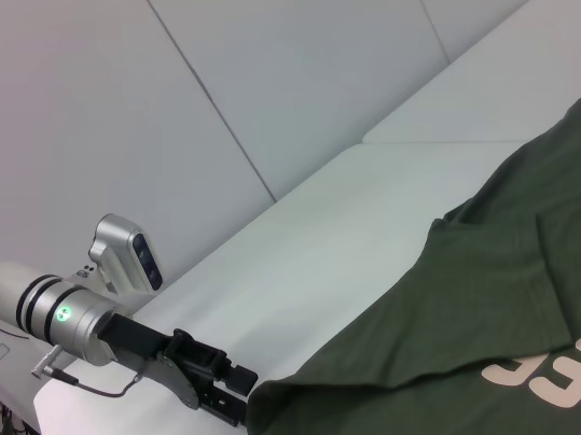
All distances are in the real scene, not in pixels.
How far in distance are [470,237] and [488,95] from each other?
0.377 m

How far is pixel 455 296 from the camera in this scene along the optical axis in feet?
1.723

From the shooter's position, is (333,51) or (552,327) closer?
(552,327)

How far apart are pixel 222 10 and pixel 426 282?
575mm

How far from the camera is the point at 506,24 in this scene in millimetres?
1126

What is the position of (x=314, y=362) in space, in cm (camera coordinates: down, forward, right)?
(11.8, 52.9, 1.9)

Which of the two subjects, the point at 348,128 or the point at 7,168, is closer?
the point at 7,168

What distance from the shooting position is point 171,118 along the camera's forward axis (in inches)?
37.31

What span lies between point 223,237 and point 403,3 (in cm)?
48.4

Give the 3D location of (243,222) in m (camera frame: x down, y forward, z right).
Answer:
(0.008, 1.016, -0.074)

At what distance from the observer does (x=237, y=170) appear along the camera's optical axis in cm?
100.1

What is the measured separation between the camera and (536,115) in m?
0.752

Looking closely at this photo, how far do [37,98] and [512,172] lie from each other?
602 mm

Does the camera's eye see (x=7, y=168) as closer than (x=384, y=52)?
Yes

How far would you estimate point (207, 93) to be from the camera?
96.5 centimetres

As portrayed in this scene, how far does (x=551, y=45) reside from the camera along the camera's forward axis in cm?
91.4

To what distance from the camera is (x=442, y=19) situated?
44.04 inches

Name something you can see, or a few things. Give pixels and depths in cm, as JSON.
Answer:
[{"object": "shirt", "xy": [467, 372], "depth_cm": 45.2}]
